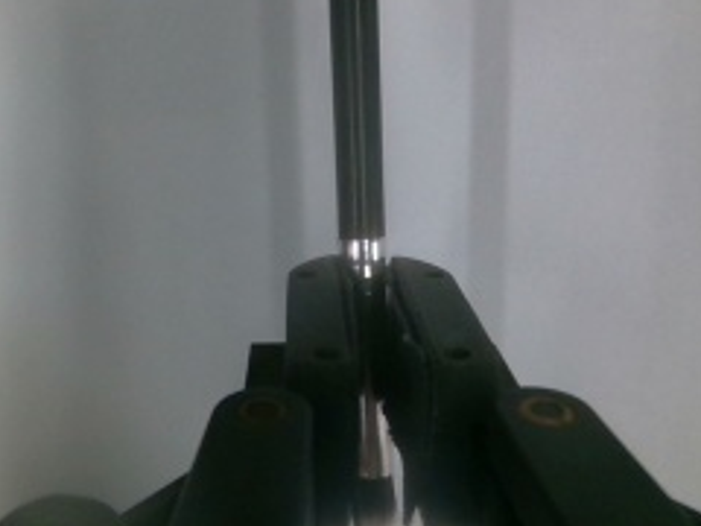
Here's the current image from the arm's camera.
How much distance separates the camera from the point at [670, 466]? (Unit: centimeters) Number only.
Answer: 16.3
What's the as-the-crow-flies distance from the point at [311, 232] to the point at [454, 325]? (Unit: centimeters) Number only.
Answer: 7.7
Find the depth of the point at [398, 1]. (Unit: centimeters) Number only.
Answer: 15.2
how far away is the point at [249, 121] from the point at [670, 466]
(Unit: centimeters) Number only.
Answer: 13.5
